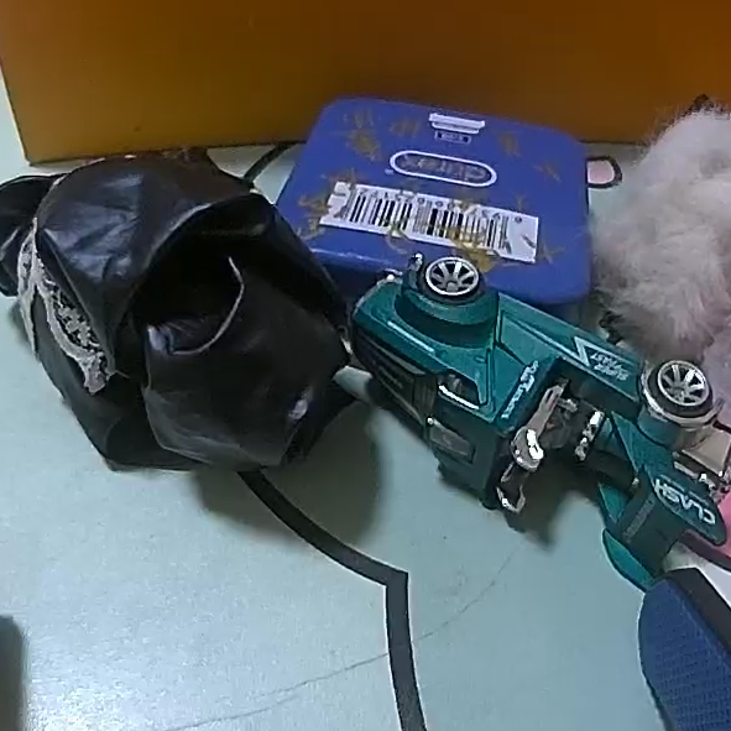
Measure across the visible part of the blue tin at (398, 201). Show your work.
Real size ≈ 6.1 cm
Edge pixels: (280, 193), (588, 214)
Apparent size = √((588 − 280)² + (214 − 193)²) = 309 px
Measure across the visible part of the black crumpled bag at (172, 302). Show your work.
Real size ≈ 5.3 cm
Edge pixels: (85, 166), (277, 466)
Apparent size = √((277 − 85)² + (466 − 166)²) = 356 px
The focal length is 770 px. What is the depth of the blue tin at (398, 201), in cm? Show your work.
Depth = focal length × real size / apparent size = 770 × 6.1 / 309 = 15.2 cm
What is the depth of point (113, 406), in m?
0.12
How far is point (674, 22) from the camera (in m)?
0.16
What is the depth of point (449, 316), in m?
0.11
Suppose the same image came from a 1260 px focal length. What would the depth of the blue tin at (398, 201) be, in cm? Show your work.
Depth = focal length × real size / apparent size = 1260 × 6.1 / 309 = 24.9 cm
